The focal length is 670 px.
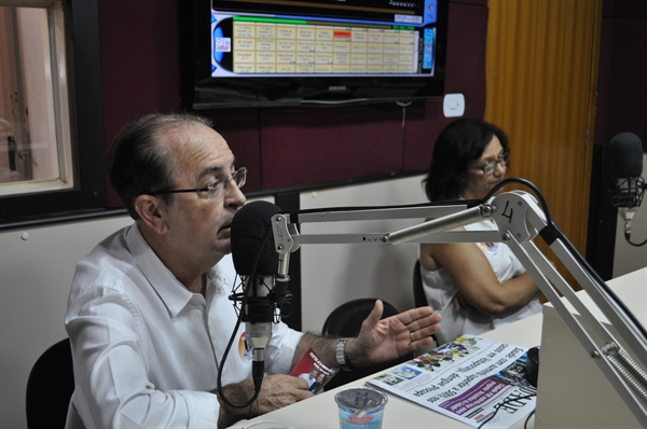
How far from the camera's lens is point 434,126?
3391 millimetres

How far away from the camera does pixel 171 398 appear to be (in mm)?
1348

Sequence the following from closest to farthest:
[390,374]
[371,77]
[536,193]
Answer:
[536,193], [390,374], [371,77]

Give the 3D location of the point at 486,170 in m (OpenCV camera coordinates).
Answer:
(0.64, -0.17, 2.62)

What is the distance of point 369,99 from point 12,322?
1.69m

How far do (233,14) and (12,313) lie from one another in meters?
1.26

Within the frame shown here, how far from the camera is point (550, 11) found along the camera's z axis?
3.84 meters

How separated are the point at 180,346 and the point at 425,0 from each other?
2.10m

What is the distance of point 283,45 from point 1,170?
3.68ft

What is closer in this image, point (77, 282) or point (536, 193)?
point (536, 193)

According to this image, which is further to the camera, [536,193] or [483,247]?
[483,247]

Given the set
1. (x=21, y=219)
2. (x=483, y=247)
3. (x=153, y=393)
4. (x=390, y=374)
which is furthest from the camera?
(x=483, y=247)

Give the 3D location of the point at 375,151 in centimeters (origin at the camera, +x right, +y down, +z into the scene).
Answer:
(25, -30, 316)

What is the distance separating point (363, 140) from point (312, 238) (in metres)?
2.17

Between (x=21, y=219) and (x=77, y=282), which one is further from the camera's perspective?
(x=21, y=219)

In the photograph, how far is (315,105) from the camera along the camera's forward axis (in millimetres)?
2791

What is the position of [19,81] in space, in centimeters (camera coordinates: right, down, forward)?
(-96, -42, 212)

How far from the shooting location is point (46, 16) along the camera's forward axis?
213 centimetres

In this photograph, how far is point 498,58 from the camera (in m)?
3.63

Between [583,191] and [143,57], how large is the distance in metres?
3.12

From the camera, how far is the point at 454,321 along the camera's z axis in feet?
8.27

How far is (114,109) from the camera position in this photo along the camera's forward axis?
2283mm

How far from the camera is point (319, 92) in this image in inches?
110
